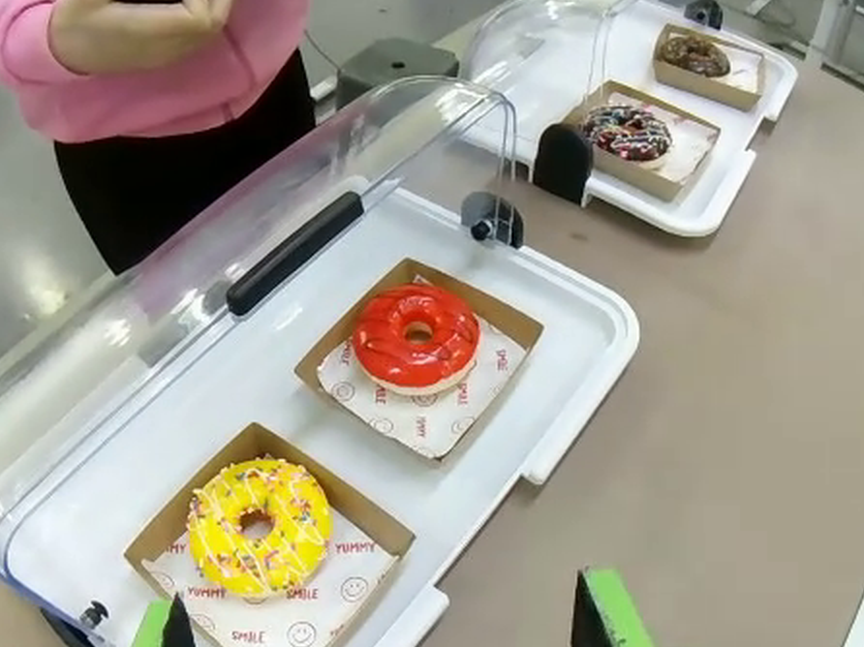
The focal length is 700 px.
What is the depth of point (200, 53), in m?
0.678
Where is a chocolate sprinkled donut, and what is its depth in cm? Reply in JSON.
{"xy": [624, 132], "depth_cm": 63.2}
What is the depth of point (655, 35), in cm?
80.9
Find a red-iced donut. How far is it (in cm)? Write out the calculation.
Pixel: (417, 332)
Opposite edges: (353, 339), (479, 339)
Size in the image = 479 − 353 = 126 px
True size ≈ 9.2 cm
Depth = focal length × true size ÷ size in the image = 700 × 9.2 ÷ 126 = 51.1 cm
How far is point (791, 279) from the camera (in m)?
0.569
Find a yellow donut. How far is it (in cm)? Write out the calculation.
Pixel: (279, 491)
Opposite edges: (188, 527), (330, 527)
Size in the image = 330 − 188 = 142 px
True size ≈ 9.0 cm
Depth = focal length × true size ÷ size in the image = 700 × 9.0 ÷ 142 = 44.4 cm
